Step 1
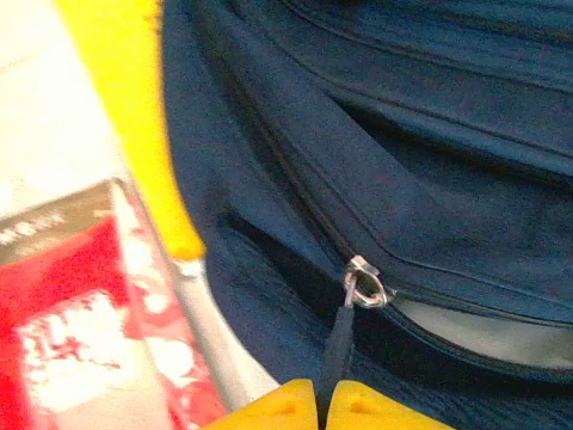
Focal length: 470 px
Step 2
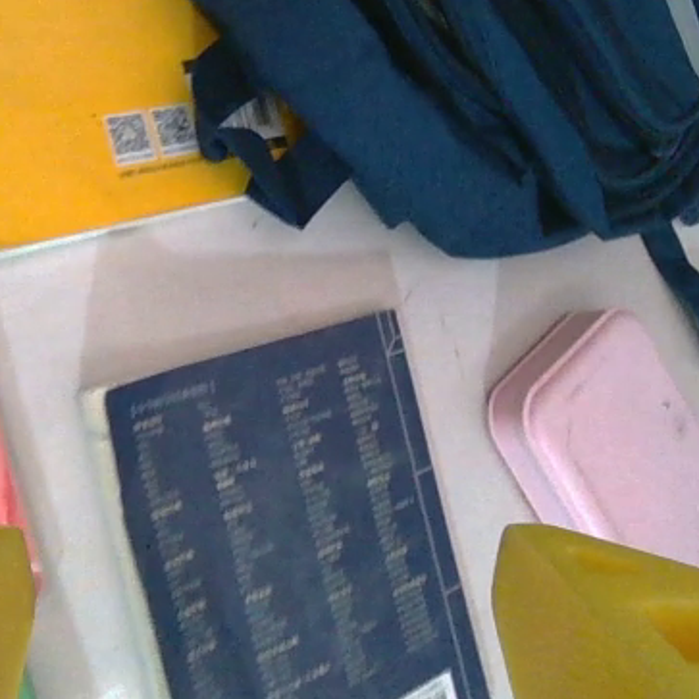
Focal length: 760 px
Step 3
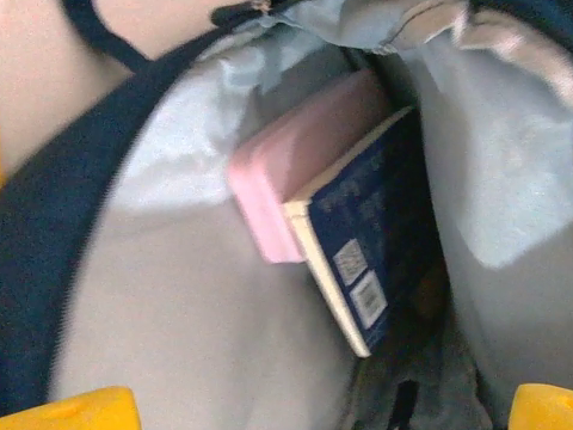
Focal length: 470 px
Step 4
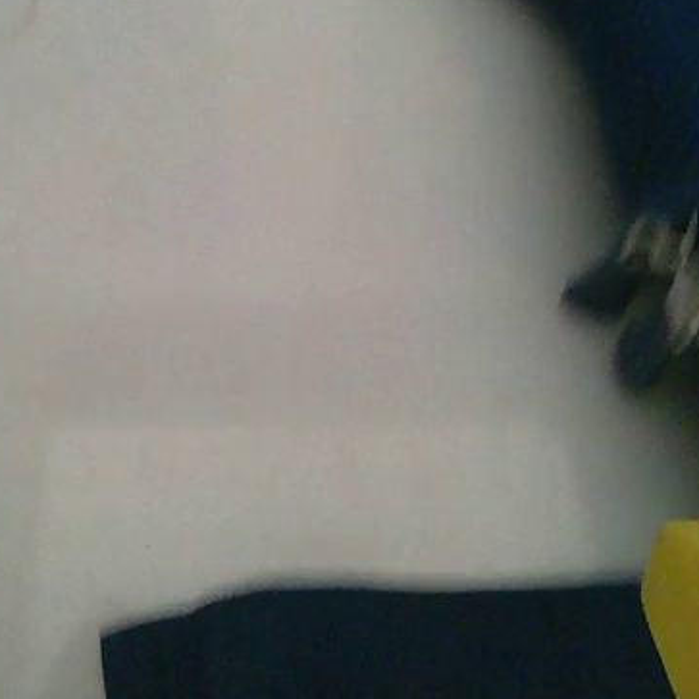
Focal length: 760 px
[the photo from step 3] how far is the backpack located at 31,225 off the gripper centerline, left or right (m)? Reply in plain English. The lateral offset of the backpack located at 31,225 from the gripper fingertips is 0.113 m to the left.
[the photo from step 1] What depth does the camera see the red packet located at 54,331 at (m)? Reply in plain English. The depth of the red packet located at 54,331 is 0.176 m.
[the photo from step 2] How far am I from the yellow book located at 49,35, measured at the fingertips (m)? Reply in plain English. The gap from the gripper tips to the yellow book located at 49,35 is around 0.209 m.
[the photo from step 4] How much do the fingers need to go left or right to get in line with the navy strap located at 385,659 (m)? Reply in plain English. In the left-right direction, the navy strap located at 385,659 is displaced from the claw by 0.025 m to the right.
